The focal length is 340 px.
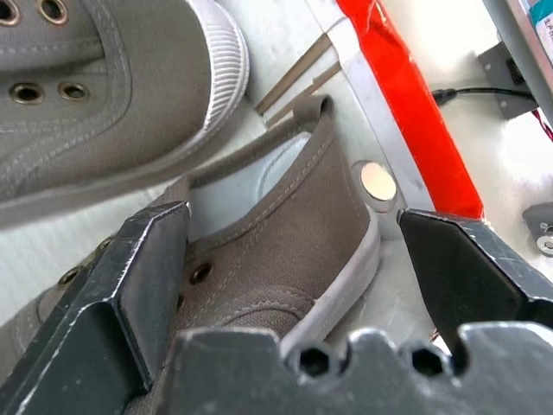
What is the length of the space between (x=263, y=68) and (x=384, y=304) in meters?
0.109

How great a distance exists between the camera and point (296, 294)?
0.098 metres

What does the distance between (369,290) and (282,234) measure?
0.037 meters

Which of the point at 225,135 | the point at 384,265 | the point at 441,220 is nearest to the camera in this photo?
the point at 441,220

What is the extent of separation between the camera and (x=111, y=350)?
61 mm

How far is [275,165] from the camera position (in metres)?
0.132

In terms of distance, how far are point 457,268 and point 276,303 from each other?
0.046 m

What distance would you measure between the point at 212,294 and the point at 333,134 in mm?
67

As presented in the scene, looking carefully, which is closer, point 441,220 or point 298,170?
point 441,220

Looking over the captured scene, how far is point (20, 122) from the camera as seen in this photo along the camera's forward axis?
111mm

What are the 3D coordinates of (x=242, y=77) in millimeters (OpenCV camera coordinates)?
(-13, -56, 146)

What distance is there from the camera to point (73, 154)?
0.390 feet

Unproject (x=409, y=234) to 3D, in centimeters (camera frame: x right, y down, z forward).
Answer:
(3.9, 0.8, 9.7)

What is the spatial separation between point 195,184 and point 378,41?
0.259 feet

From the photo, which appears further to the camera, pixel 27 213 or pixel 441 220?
pixel 27 213

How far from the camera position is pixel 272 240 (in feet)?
0.339

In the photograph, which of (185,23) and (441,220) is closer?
(441,220)

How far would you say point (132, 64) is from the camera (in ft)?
0.396

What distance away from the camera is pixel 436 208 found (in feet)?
0.391

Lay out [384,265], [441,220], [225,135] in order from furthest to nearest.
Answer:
[225,135], [384,265], [441,220]

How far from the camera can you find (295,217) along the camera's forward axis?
0.356ft

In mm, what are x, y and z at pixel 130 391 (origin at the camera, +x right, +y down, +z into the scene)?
(-28, 36, 66)
